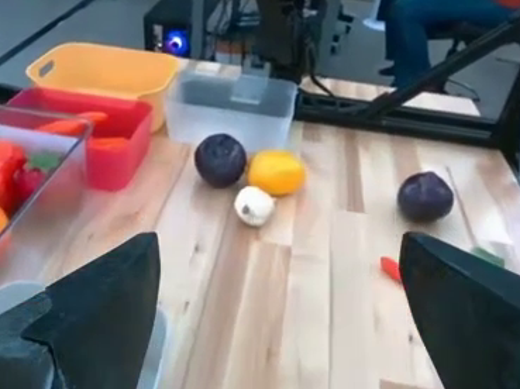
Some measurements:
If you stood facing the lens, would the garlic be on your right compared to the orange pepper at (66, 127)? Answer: No.
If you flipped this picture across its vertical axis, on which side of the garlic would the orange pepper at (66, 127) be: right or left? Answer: Right.
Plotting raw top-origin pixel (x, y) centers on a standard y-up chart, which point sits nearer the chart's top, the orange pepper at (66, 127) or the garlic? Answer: The garlic.
